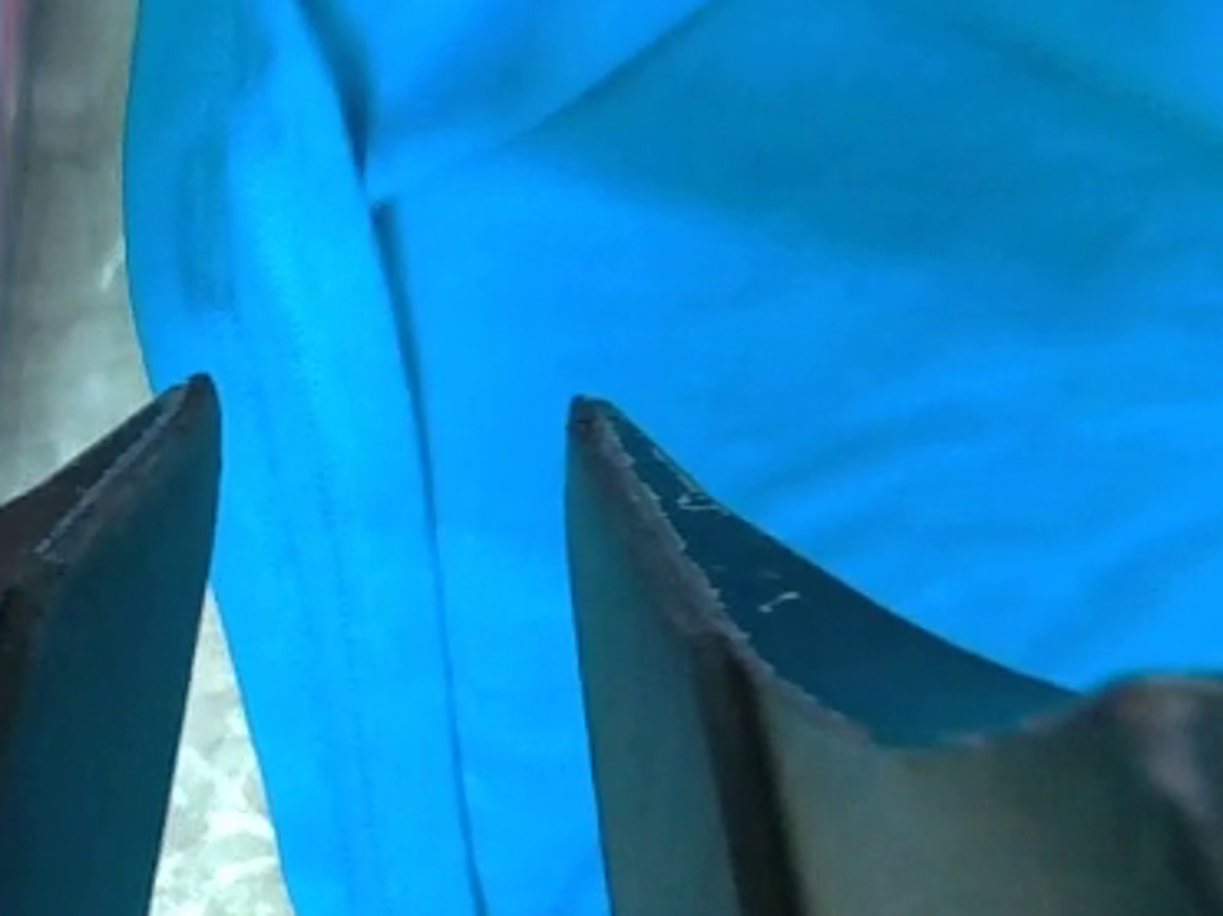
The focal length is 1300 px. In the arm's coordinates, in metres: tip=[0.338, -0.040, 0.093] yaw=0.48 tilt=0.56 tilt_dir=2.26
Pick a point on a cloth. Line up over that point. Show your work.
Cloth: at (897, 28)
Going straight down, the gripper lands at: (470, 220)
Error right in the picture ≈ 0.067 m
Error up in the picture ≈ 0.035 m
Picture right, in the arm's axes = (cos(yaw), sin(yaw)) = (cos(0.48), sin(0.48)) = (0.887, 0.462)
Picture up, in the arm's axes = (-sin(yaw), cos(yaw)) = (-0.462, 0.887)
Move = error right × picture right + error up × picture up = 0.067 × (0.887, 0.462) + 0.035 × (-0.462, 0.887) = (0.043, 0.062) m
New position = tip + move = (0.338, -0.040) + (0.043, 0.062) = (0.381, 0.022) m
Distance to move = √(0.043² + 0.062²) = 0.075 m
Lined up already (within 0.02 m)? 0.075 ≥ 0.02, so no
